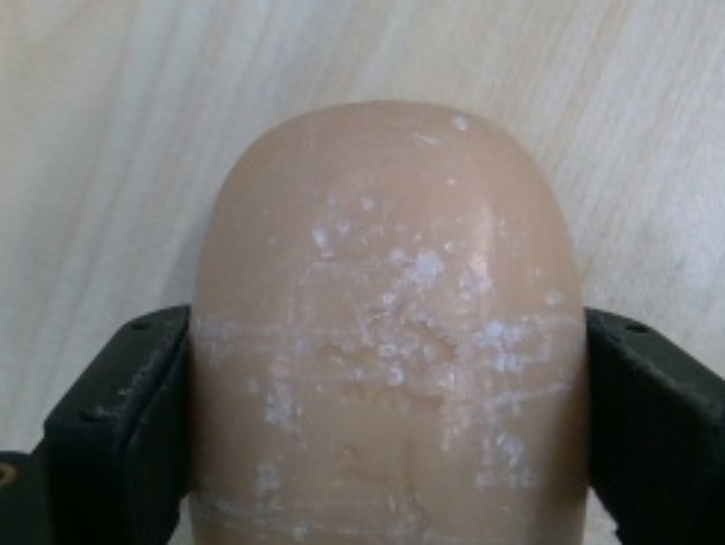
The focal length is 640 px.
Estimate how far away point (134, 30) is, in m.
0.12
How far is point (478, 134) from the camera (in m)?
0.08
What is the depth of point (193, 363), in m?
0.09
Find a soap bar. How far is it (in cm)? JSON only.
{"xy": [390, 384], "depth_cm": 7.3}
